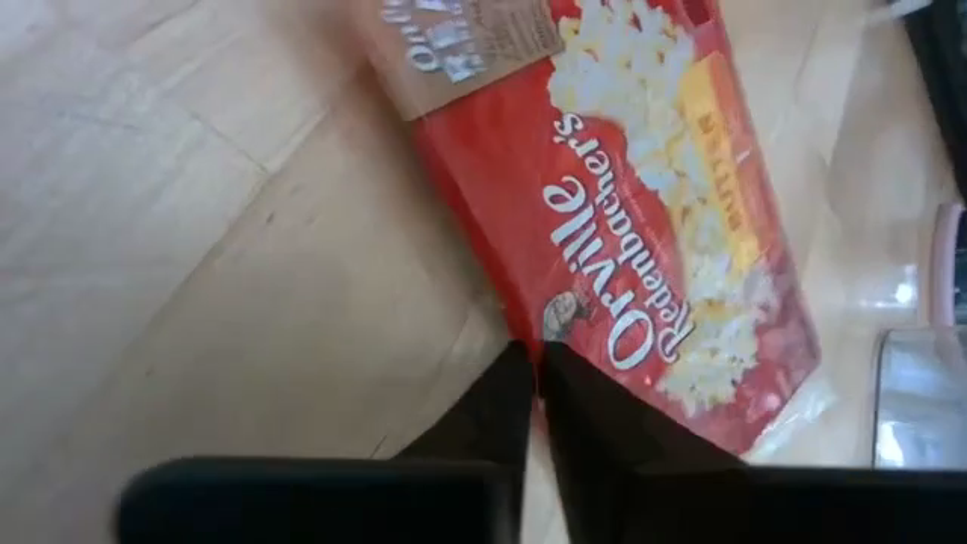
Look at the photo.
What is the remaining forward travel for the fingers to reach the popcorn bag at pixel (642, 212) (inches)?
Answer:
0.5 in more.
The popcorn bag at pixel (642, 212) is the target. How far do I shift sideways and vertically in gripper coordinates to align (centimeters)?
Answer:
You'd move 2.5 cm to the right and 3.1 cm up.
